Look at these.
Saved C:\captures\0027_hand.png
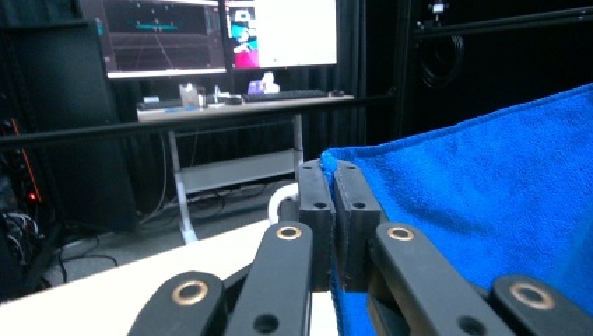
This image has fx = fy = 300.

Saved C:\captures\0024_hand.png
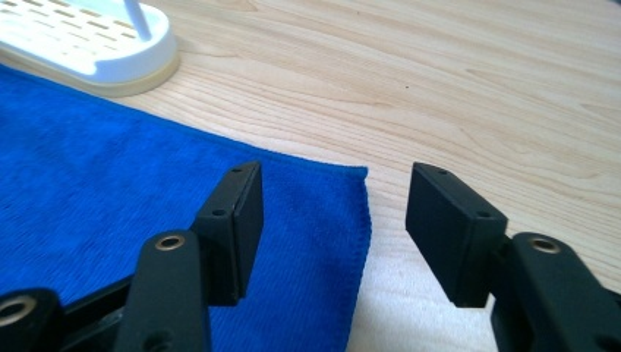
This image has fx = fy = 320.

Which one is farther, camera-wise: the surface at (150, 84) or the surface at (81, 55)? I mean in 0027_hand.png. surface at (150, 84)
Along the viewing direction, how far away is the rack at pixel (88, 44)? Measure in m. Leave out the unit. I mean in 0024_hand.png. 0.21
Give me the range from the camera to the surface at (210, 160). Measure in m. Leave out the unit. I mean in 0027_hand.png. 2.03
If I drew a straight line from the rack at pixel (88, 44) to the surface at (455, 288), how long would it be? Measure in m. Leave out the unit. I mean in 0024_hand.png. 0.25
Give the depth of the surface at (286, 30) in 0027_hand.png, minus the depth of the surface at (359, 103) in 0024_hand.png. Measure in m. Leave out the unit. 1.47
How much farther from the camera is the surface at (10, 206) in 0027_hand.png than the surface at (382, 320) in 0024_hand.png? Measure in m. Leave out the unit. 1.28
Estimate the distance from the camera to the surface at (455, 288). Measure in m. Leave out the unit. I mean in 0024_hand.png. 0.08
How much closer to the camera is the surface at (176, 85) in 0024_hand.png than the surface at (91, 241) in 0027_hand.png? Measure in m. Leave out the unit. 1.47
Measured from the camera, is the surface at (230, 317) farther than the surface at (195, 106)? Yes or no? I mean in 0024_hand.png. No
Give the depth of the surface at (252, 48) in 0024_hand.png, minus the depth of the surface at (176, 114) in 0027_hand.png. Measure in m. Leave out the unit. -0.97
